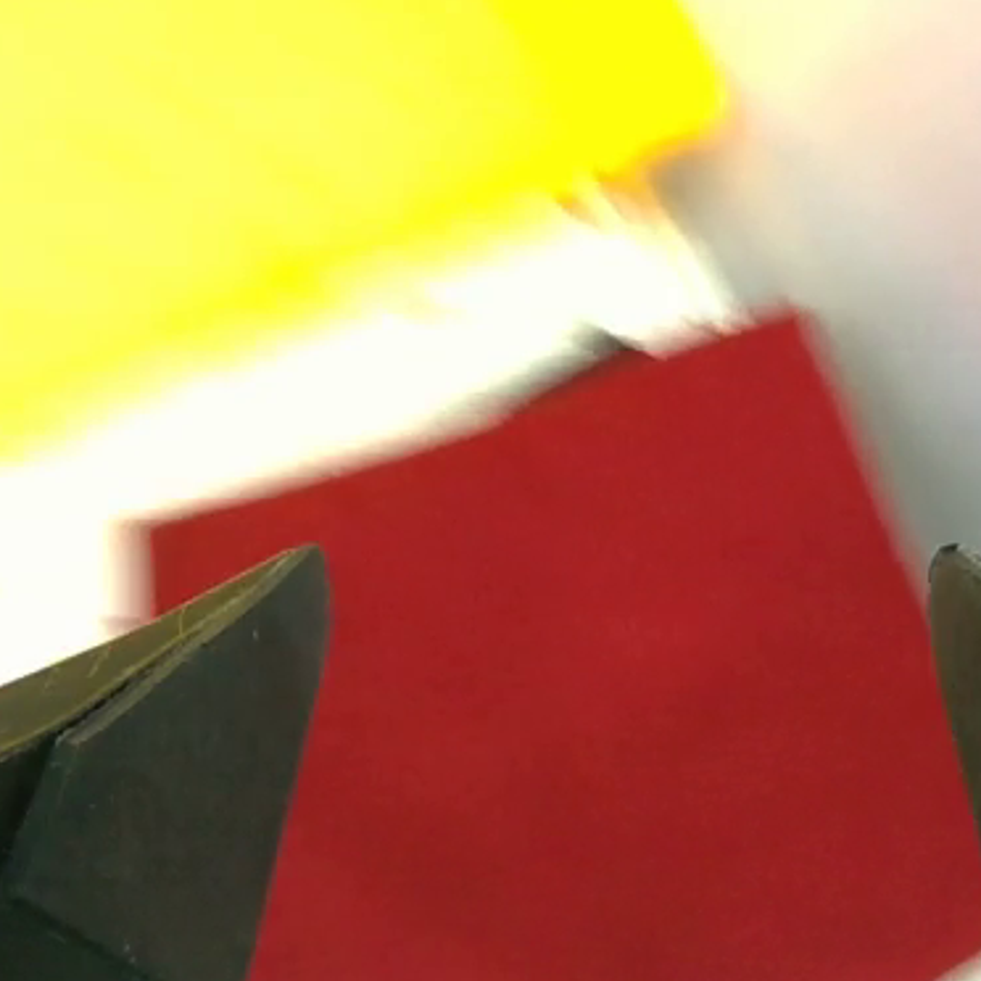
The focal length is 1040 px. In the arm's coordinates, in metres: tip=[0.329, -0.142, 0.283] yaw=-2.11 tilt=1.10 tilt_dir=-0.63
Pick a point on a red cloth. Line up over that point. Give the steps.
Red cloth: at (628, 816)
Where the gripper would land: (526, 635)
Offset right in the picture ≈ 0.033 m
Offset up in the picture ≈ -0.057 m
Picture right, in the arm's axes = (cos(yaw), sin(yaw)) = (cos(-2.11), sin(-2.11)) = (-0.513, -0.858)
Picture up, in the arm's axes = (-sin(yaw), cos(yaw)) = (0.858, -0.513)
Move = offset right · picture right + offset up · picture up = 0.033 · (-0.513, -0.858) + (-0.057) · (0.858, -0.513) = (-0.066, 0.001) m
New position = tip + move = (0.329, -0.142) + (-0.066, 0.001) = (0.263, -0.141) m
Length of the move = √((-0.066)² + 0.001²) = 0.066 m
Lined up before the move (within 0.02 m)? 0.066 ≥ 0.02, so no
